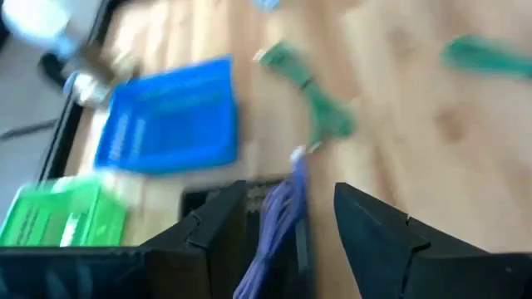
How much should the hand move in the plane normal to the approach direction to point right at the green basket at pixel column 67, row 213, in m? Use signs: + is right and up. [-0.254, -0.125]
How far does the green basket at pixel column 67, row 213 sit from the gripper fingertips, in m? 0.337
